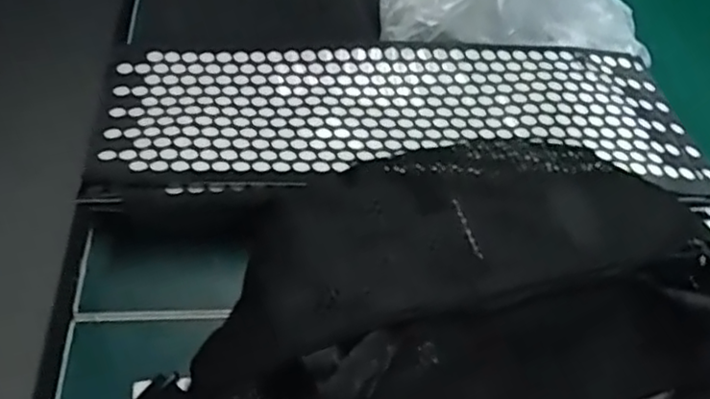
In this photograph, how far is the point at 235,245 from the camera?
0.359 m

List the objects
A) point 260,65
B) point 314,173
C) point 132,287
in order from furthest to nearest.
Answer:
point 260,65 → point 314,173 → point 132,287

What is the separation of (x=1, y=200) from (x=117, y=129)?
1101 mm

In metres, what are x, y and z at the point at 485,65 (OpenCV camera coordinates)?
(0.090, -0.092, 0.479)

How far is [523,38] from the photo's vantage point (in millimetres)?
496

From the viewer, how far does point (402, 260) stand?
323 mm

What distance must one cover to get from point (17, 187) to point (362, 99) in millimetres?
1142

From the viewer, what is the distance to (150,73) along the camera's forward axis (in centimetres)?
44.4

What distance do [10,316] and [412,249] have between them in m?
1.182

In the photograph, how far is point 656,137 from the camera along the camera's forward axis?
457 millimetres

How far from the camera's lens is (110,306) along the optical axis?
1.133 ft

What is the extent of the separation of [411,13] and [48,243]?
41.42 inches

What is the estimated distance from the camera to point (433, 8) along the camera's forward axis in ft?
1.584

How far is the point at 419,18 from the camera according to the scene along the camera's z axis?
485 millimetres

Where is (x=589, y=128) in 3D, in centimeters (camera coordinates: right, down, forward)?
(15.1, -4.6, 45.2)

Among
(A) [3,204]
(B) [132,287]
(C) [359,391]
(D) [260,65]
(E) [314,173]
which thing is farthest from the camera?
(A) [3,204]

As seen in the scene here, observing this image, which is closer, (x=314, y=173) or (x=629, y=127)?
(x=314, y=173)

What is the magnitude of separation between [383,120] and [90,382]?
23.1 centimetres

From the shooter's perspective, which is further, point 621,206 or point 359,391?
point 621,206

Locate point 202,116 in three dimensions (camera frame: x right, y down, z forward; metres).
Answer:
(-0.094, -0.051, 0.419)

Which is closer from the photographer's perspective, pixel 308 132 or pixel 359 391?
pixel 359 391

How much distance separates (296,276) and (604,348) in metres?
0.150

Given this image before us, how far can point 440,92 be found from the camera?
46.0 cm
